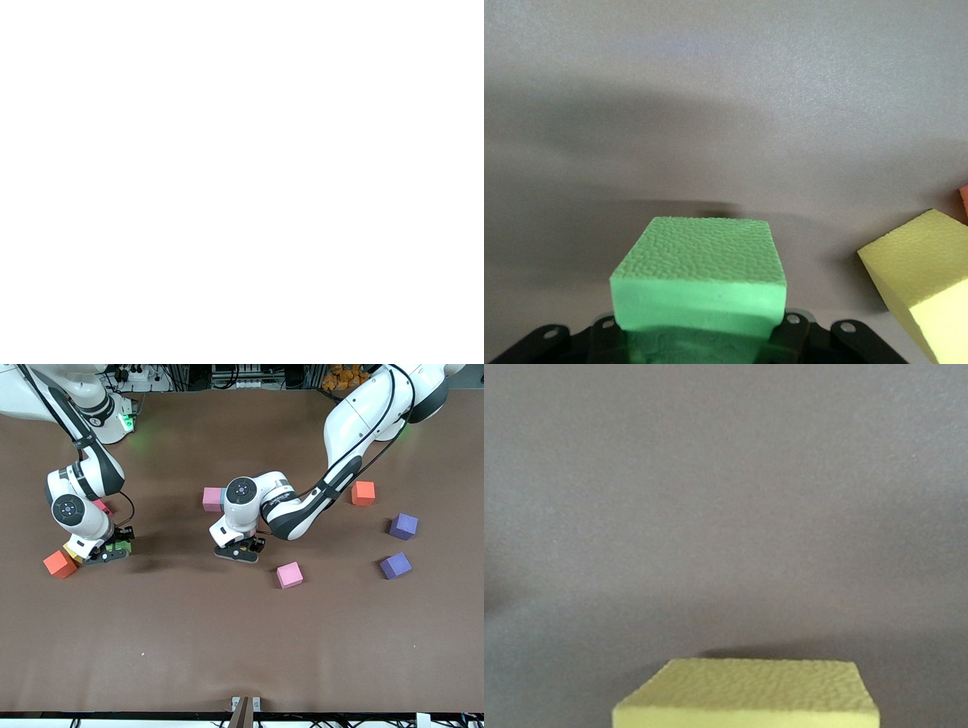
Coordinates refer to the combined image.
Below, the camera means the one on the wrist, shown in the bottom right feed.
Find the depth of point x=936, y=530. In millimeters, please.
About 173 millimetres from the camera.
How far is point x=689, y=468 from me, looking through this camera, in millimeters?
Its depth is about 182 millimetres.
What's the range from the camera to point x=571, y=579, in millimeters?
About 189 millimetres.
